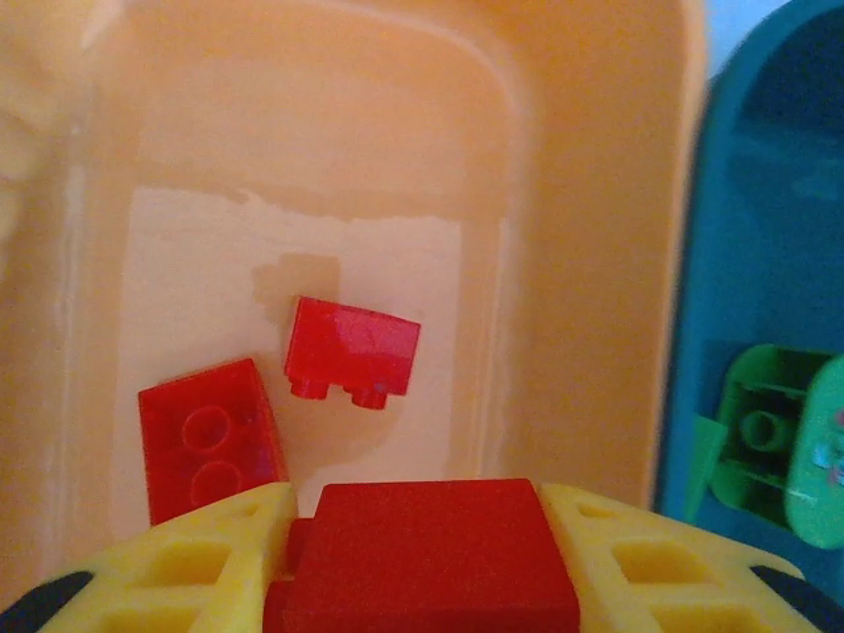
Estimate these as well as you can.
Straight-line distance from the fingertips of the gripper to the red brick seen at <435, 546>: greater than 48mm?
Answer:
nope
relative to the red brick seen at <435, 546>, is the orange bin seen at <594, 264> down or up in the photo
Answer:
up
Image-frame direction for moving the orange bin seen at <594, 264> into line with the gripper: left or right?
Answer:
left
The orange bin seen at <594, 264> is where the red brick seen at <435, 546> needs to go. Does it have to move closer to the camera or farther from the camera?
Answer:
farther
